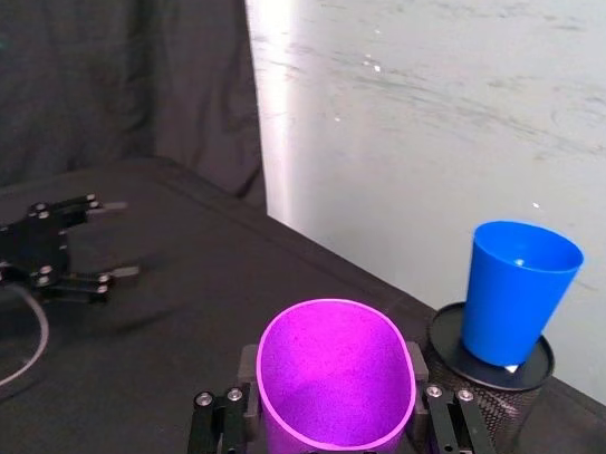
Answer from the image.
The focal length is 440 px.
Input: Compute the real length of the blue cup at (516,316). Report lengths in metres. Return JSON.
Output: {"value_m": 0.095}
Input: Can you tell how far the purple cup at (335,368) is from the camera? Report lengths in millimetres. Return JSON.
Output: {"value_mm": 173}
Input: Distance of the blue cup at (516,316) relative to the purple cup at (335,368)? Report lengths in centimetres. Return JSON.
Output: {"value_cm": 14.6}
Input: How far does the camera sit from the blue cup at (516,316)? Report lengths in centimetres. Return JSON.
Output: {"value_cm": 26.2}
